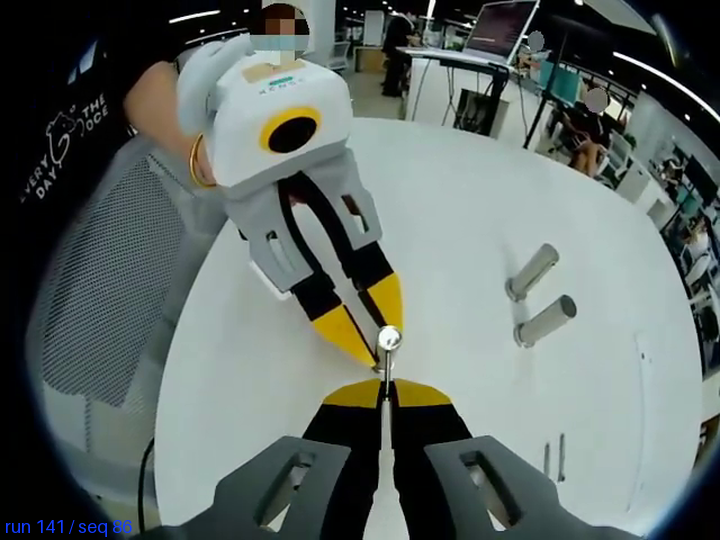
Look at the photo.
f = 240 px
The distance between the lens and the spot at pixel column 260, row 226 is 11.0 centimeters.
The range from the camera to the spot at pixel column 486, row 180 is 31.2 centimeters.
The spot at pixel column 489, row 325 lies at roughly 19.0 centimeters from the camera.
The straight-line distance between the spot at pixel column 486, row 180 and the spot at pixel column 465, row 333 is 24.7 centimeters.
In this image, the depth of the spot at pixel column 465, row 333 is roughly 18.6 centimeters.
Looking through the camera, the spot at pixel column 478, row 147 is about 37.8 centimeters away.
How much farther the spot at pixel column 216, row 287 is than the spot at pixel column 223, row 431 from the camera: 6.9 centimeters.
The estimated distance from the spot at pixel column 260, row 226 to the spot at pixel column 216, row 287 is 13.6 centimeters.
